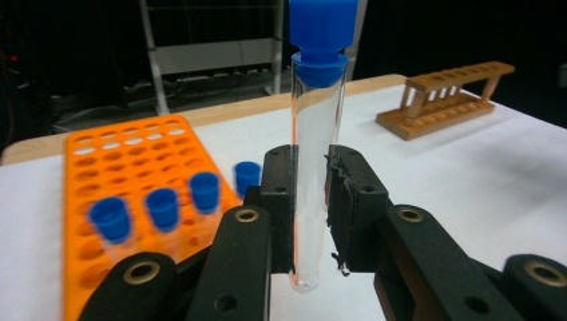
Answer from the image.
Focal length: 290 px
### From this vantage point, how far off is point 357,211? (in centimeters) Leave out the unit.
7.4

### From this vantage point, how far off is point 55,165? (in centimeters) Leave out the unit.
33.9

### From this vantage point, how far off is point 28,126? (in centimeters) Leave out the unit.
118.8

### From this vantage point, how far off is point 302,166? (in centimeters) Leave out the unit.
8.2

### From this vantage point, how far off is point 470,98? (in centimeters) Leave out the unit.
55.4

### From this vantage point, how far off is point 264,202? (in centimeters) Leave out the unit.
7.8

